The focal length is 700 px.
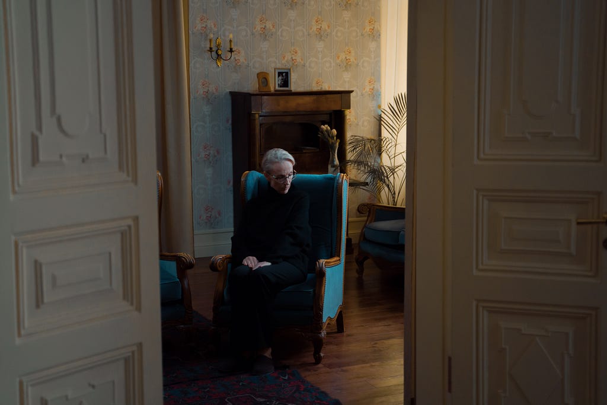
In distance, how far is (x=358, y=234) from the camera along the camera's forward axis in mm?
6953

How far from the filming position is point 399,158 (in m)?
6.72

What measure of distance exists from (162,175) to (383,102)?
2.31m

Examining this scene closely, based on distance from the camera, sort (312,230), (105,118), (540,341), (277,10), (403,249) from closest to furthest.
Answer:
(105,118), (540,341), (312,230), (403,249), (277,10)

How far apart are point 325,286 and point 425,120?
1.59m

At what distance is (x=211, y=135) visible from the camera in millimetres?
6215

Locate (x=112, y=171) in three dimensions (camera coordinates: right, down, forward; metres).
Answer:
(-0.56, -0.09, 2.04)

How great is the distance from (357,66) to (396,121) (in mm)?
672

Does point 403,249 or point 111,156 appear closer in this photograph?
point 111,156

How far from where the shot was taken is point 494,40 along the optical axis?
2287 millimetres

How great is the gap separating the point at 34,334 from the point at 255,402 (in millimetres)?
1586

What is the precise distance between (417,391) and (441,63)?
1203mm

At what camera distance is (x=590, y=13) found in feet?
7.17

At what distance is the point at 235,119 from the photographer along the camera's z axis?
617 cm

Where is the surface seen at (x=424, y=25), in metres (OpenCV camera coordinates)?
(0.43, -0.62, 2.46)

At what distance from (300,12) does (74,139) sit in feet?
15.8

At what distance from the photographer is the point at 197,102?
241 inches

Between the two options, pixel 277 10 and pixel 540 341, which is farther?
pixel 277 10

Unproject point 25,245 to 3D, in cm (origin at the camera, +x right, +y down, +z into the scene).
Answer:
(-73, 11, 184)

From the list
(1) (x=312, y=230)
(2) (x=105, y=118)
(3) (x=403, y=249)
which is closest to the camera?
(2) (x=105, y=118)

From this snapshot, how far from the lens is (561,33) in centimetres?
222

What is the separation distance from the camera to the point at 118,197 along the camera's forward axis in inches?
80.4

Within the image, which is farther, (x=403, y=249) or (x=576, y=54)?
(x=403, y=249)
